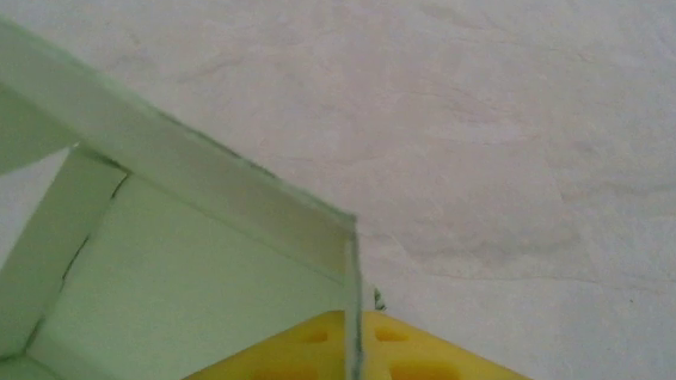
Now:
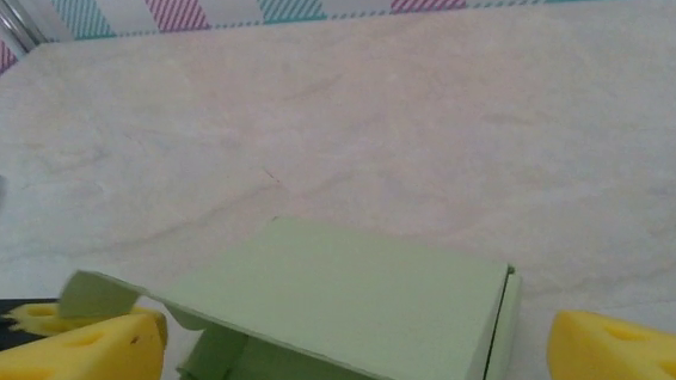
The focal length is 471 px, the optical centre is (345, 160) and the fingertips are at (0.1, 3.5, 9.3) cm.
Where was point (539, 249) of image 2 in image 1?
[445, 199]
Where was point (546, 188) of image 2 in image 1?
[469, 121]
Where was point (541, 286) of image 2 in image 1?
[438, 245]
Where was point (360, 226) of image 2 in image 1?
[244, 135]
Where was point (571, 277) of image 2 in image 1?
[470, 239]
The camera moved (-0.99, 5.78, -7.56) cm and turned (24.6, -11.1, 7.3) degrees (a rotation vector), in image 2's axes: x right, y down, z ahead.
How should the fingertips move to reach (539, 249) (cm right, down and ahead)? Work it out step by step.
Match in image 1: (445, 199)
Lens distortion: small
With the camera's turn undone = (445, 199) rotated by (-24.6, 11.1, -7.3) degrees = (589, 412)
Parallax in y = 412 - 249 = 163 px
Pixels from centre = 412 - 160 = 252 px
Depth = (focal length · move down - pixels from centre · move ahead) / parallax = (471 · 5.78 - 252 · (-7.56)) / 163 = (2722.38 - (-1905.12)) / 163 = 4627.5 / 163 = 28.4 cm
Right of the camera = (x - centre x) · depth / focal length = (539 - 345) · 28.4 / 471 = 11.7 cm
Down from the camera = (y - centre y) · depth / focal length = (249 - 160) · 28.4 / 471 = 5.4 cm
From the fingertips = (right, down, depth) - fingertips = (11.7, 5.4, 28.4) - (0.1, 3.5, 9.3) = (11.6, 1.9, 19.1) cm
Between the fingers? no
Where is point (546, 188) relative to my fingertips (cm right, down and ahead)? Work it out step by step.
Match in image 1: (469, 121)
Lens distortion: small
With the camera's turn undone = (469, 121) rotated by (-24.6, 11.1, -7.3) degrees = (591, 311)
Parallax in y = 311 - 188 = 123 px
Pixels from centre = 311 - 160 = 151 px
Depth = (focal length · move down - pixels from centre · move ahead) / parallax = (471 · 5.78 - 151 · (-7.56)) / 123 = (2722.38 - (-1141.56)) / 123 = 3863.94 / 123 = 31.4 cm
Right of the camera = (x - centre x) · depth / focal length = (546 - 345) · 31.4 / 471 = 13.4 cm
Down from the camera = (y - centre y) · depth / focal length = (188 - 160) · 31.4 / 471 = 1.9 cm
From the fingertips = (right, down, depth) - fingertips = (13.4, 1.9, 31.4) - (0.1, 3.5, 9.3) = (13.3, -1.6, 22.1) cm
Between the fingers? no
